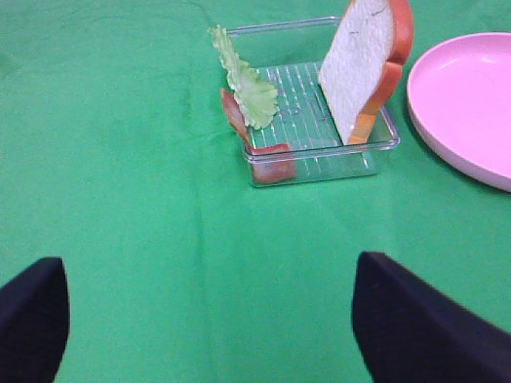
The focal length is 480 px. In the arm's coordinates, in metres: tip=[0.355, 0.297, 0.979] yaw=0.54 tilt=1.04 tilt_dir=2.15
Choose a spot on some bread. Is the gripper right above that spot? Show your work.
Bread: pixel (365, 58)
Going straight down, the gripper lands: below the picture
Offset right in the picture: about 0.131 m
Offset up in the picture: about 0.288 m
Picture right, in the arm's axes = (cos(yaw), sin(yaw)) = (cos(0.54), sin(0.54)) = (0.858, 0.514)
Picture up, in the arm's axes = (-sin(yaw), cos(yaw)) = (-0.514, 0.858)
Move = offset right * picture right + offset up * picture up = 0.131 * (0.858, 0.514) + 0.288 * (-0.514, 0.858) = (-0.036, 0.314) m
Goal = tip + move = (0.355, 0.297) + (-0.036, 0.314) = (0.319, 0.611) m
Distance to move = sqrt((-0.036)^2 + 0.314^2) = 0.316 m
Lined up (within 0.02 m)? 0.316 >= 0.02, so no
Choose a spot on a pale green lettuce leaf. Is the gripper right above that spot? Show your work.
Pale green lettuce leaf: pixel (255, 95)
Going straight down, the gripper lands: below the picture
Offset right in the picture: about 0.039 m
Offset up in the picture: about 0.329 m
Picture right, in the arm's axes = (cos(yaw), sin(yaw)) = (cos(0.54), sin(0.54)) = (0.858, 0.514)
Picture up, in the arm's axes = (-sin(yaw), cos(yaw)) = (-0.514, 0.858)
Move = offset right * picture right + offset up * picture up = 0.039 * (0.858, 0.514) + 0.329 * (-0.514, 0.858) = (-0.136, 0.302) m
Goal = tip + move = (0.355, 0.297) + (-0.136, 0.302) = (0.219, 0.599) m
Distance to move = sqrt((-0.136)^2 + 0.302^2) = 0.331 m
Lined up (within 0.02 m)? 0.331 >= 0.02, so no
